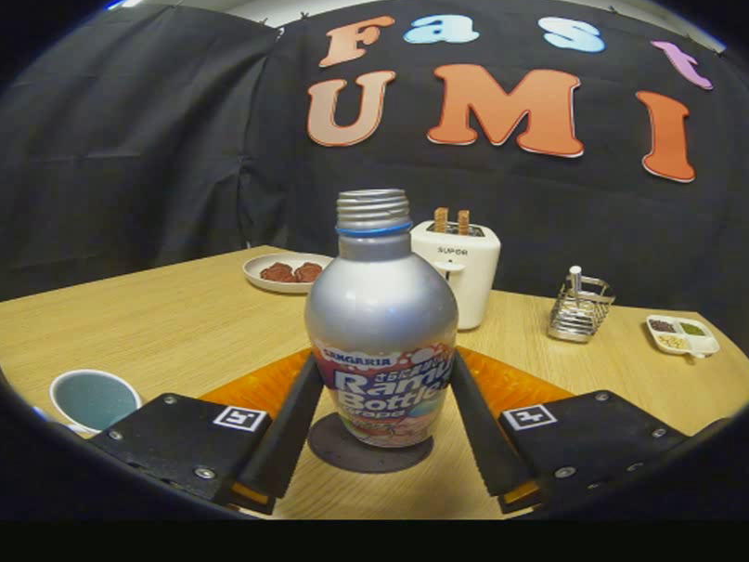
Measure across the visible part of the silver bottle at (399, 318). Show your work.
Real span ≈ 6.1 cm
Endpoints: (305, 318), (458, 318)
Apparent span = 458 - 305 = 153 px
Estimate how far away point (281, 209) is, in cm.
93.3
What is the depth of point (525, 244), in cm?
67.8
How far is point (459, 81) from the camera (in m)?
0.654
